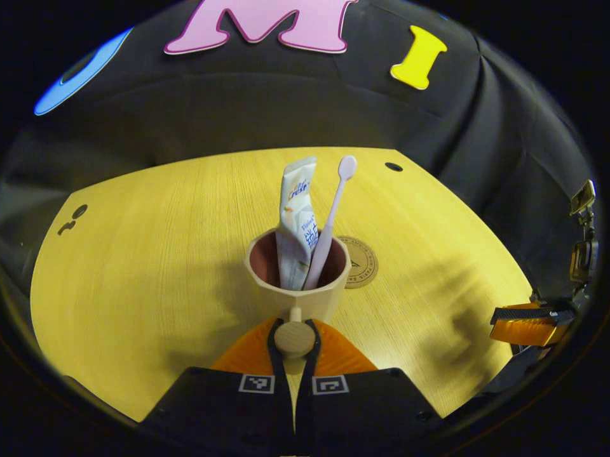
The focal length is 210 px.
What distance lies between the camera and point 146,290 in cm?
19.4

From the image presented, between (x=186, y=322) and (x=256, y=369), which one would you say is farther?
(x=186, y=322)

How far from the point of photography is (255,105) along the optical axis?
357mm

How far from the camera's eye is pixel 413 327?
20.6 cm

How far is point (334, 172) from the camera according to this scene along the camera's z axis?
44.3 cm

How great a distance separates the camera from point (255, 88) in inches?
12.57

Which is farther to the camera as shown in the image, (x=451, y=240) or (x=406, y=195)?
(x=406, y=195)

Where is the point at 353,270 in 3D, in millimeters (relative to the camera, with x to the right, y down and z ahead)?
(65, 63, 261)

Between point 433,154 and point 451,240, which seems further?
point 433,154

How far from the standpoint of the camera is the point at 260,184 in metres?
0.382

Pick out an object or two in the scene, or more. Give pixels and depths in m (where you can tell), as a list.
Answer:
- round brown coaster (359, 261): 0.273 m
- pale toothbrush (333, 212)
- beige cup (297, 289)
- white toothpaste tube (297, 216): 0.132 m
- wooden table (145, 266): 0.219 m

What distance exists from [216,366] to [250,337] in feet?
0.116

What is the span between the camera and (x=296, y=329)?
0.105m

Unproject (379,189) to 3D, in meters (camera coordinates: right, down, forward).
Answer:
(0.164, -0.098, 0.419)

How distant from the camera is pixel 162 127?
313 millimetres

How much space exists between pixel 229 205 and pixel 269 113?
0.851 feet

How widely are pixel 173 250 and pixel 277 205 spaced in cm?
18.6

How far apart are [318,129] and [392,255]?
15.61 inches
